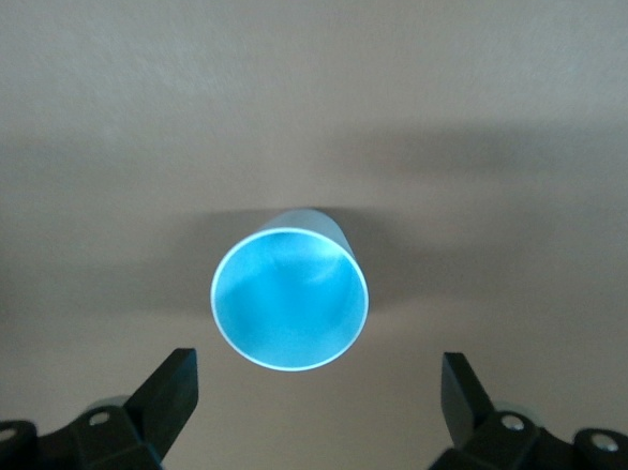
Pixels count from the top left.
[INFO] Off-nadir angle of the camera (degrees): 18°
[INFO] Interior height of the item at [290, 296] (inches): 3.0 inches
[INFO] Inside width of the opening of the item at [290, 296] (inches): 2.9 inches
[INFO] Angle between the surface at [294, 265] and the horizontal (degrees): 6°
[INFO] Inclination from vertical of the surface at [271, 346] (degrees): 9°
